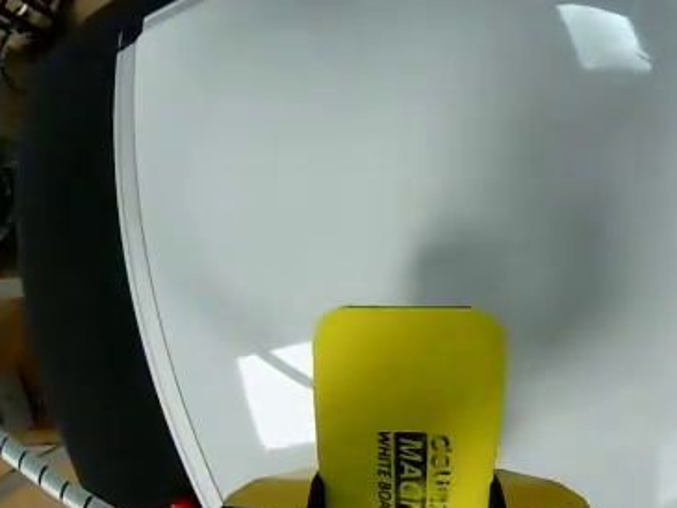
The estimated distance from the surface at (221, 482) to the eraser near (410, 429) is seventeen centimetres.
The depth of the eraser near (410, 429) is eight centimetres.
Between the board near (453, 95) and the surface at (321, 418), the nearer to the camera turns out to be the surface at (321, 418).
